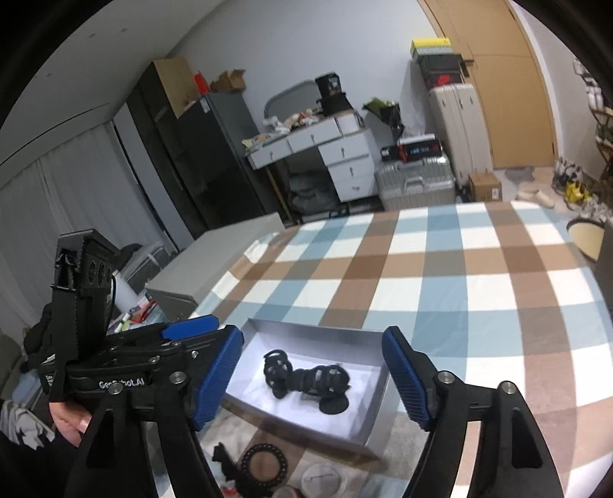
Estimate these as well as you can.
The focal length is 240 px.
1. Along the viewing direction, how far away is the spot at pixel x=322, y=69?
Approximately 1.47 m.
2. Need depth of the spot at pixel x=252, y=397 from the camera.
Approximately 0.25 m.
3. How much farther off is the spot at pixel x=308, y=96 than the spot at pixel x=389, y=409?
Approximately 1.47 m.
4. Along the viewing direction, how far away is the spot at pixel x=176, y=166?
Approximately 2.12 m.
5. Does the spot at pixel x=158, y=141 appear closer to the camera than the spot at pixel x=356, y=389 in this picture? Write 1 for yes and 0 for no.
0
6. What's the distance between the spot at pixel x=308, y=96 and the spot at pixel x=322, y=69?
Approximately 0.29 m.
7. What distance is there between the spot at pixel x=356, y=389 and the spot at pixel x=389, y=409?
Approximately 0.06 m.
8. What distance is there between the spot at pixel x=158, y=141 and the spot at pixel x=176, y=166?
Approximately 0.42 m.
